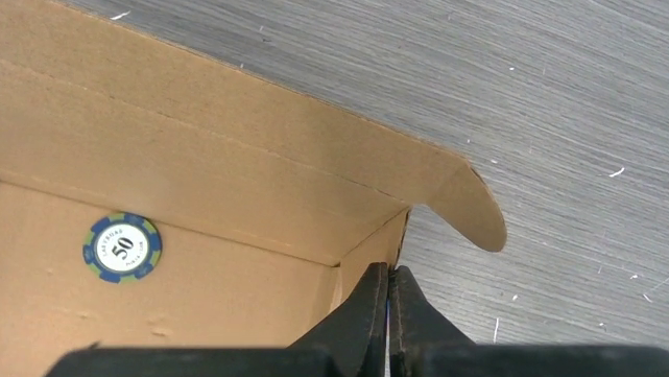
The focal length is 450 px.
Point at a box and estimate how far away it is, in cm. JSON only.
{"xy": [113, 123], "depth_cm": 14.3}
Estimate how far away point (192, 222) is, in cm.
24.8
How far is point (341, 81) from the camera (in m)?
0.289
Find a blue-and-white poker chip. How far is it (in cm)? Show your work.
Location: (122, 243)
Edges: (97, 273), (149, 221)
Size in pixels = √((149 - 97)² + (273 - 221)²) = 74 px
Real size ≈ 3.9 cm
Depth = focal length × real size / size in pixels = 450 × 3.9 / 74 = 23.7 cm
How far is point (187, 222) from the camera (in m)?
0.250
